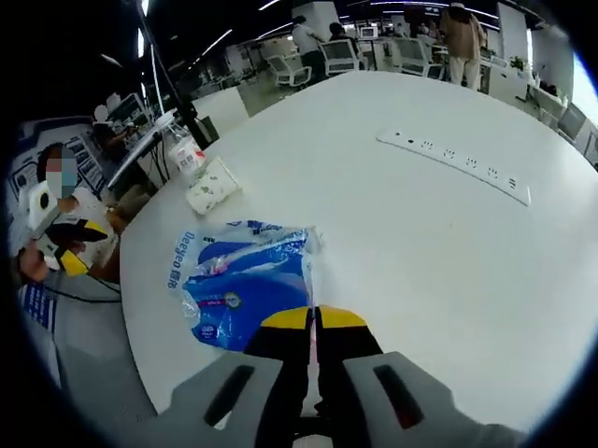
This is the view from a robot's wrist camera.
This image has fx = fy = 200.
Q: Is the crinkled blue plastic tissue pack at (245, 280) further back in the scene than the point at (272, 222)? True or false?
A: False
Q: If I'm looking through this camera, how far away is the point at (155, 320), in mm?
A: 196 mm, roughly.
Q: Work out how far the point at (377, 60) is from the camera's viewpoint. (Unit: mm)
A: I'd estimate 2454 mm.
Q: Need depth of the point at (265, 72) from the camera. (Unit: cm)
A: Roughly 387.6 cm.
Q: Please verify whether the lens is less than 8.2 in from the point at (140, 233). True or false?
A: False
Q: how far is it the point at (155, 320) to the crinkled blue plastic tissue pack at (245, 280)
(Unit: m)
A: It comes to 0.209 m.
